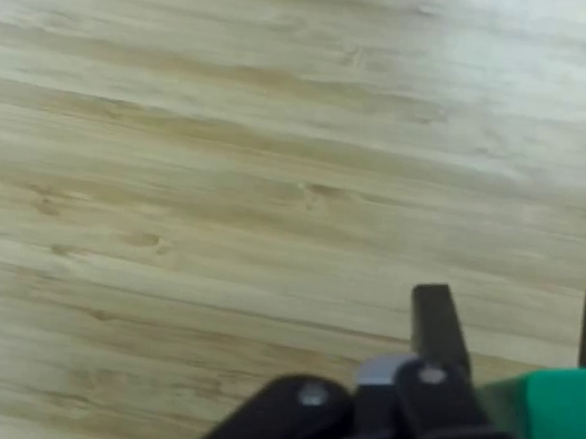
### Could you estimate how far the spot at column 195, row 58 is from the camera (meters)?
0.246

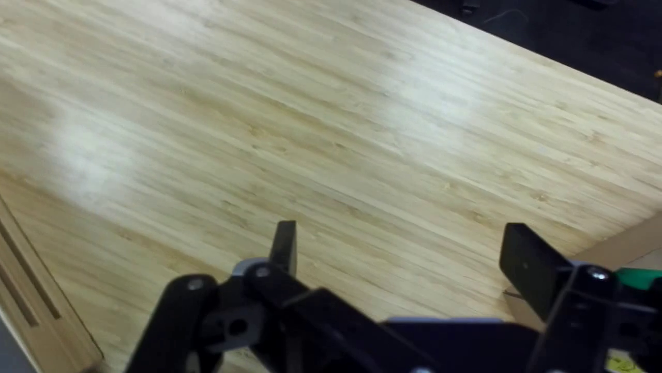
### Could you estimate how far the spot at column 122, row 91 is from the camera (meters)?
0.339

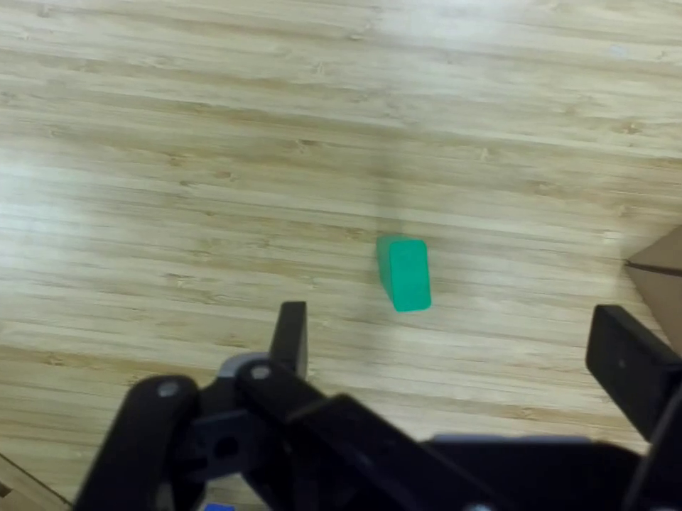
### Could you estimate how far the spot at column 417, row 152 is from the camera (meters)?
0.300

